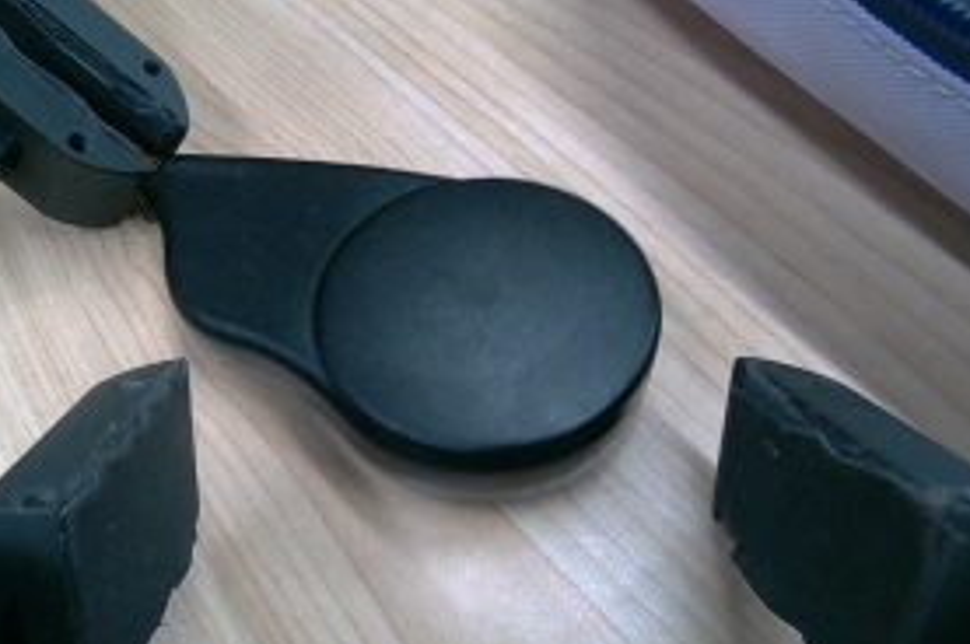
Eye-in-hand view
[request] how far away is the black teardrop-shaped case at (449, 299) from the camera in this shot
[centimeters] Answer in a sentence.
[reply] The black teardrop-shaped case at (449, 299) sits 11 centimeters from the camera.
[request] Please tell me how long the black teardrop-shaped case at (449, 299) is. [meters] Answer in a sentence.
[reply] Measured along its longest side, the black teardrop-shaped case at (449, 299) is about 0.07 meters.
